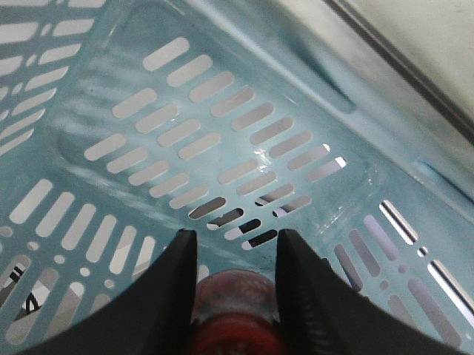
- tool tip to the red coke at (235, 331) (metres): 0.03
